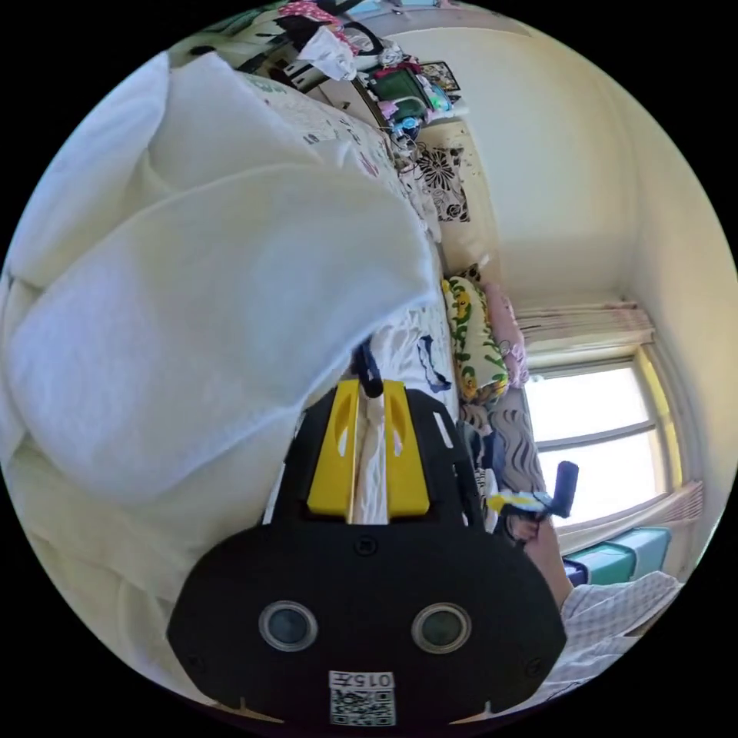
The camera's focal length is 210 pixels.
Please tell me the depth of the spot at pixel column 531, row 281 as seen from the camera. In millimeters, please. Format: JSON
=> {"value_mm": 2581}
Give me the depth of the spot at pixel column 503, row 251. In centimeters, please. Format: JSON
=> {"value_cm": 237.7}
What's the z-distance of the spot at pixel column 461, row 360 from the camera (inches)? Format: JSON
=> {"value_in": 75.5}
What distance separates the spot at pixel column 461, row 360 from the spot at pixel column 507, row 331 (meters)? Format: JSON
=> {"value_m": 0.588}
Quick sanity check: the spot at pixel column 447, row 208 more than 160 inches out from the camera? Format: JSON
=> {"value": false}
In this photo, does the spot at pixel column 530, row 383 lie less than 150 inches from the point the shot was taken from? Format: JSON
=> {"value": true}
